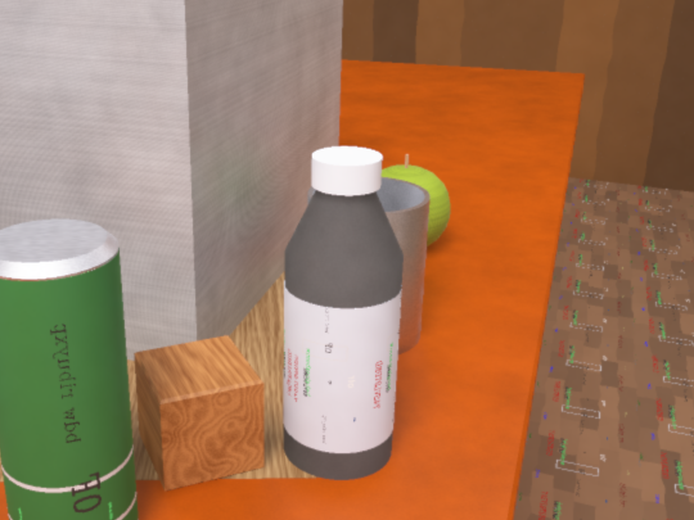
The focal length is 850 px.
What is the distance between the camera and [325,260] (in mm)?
360

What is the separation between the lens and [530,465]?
4.889 feet

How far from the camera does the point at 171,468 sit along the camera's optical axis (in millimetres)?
379

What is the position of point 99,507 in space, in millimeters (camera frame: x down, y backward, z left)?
(98, -328, 97)

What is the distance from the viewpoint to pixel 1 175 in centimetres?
46.7

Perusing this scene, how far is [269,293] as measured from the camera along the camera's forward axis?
1.917 feet

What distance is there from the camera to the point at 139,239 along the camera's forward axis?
1.506 ft

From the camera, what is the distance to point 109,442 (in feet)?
1.059

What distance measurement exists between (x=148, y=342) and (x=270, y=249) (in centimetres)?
12.9

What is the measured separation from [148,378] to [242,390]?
44 mm

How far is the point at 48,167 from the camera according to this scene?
0.457 metres

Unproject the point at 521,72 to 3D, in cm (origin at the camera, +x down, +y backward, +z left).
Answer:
(-30.0, -138.7, -27.6)

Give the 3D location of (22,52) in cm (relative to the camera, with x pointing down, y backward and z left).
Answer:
(-11.1, -43.5, 17.2)

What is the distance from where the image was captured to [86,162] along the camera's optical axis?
0.450 meters
